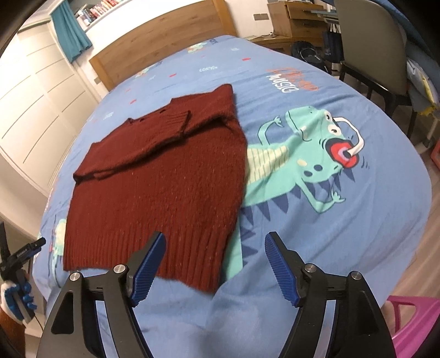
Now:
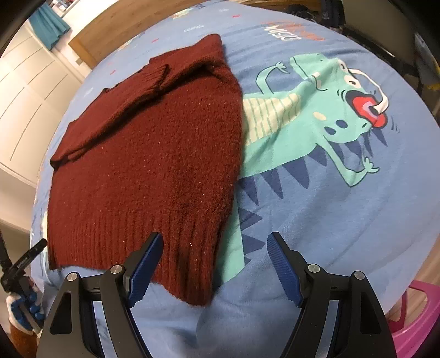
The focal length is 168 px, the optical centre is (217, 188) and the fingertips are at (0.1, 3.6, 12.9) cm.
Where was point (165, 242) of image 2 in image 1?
[187, 246]
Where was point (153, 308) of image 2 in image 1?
[167, 302]
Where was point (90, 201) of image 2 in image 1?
[119, 216]
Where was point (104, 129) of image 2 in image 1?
[135, 158]
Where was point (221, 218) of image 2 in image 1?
[228, 232]
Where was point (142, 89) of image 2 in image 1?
[170, 132]
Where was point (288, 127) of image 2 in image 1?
[277, 171]
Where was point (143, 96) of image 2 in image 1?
[172, 138]
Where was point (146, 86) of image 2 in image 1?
[173, 129]
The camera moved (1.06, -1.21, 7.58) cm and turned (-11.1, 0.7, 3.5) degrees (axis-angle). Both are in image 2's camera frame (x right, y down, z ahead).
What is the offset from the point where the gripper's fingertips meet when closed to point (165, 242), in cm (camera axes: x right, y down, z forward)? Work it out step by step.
Match in image 1: (187, 246)
Lens distortion: small
Corrected for the turn = (187, 246) rotated by (11.1, -0.7, -3.5) degrees = (189, 213)
Shift in y = 213 - 242 = -29 px
Pixels from centre = 213 - 188 = 25 px
Depth = (focal length · move down - pixels from centre · move ahead) / shift = (168 · (-1.21) - 25 · 7.58) / (-29) = (-203.28 - 189.5) / (-29) = -392.78 / (-29) = 13.5 cm
Right of the camera ≈ -4.5 cm
Down from the camera ≈ 4.6 cm
Offset = (right, down, depth) - fingertips = (-4.5, 4.6, 13.5) - (0.1, 3.6, 12.9) = (-4.6, 1.0, 0.6) cm
Is that point where the fingertips would close? maybe
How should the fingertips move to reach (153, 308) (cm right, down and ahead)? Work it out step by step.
Match in image 1: (167, 302)
Lens distortion: too large to triangulate
Estimated depth ≈ 14.9 cm
Right of the camera ≈ -7.4 cm
Down from the camera ≈ 13.9 cm
Offset = (right, down, depth) - fingertips = (-7.4, 13.9, 14.9) - (0.1, 3.6, 12.9) = (-7.5, 10.3, 2.0) cm
Is that point where the fingertips would close? no
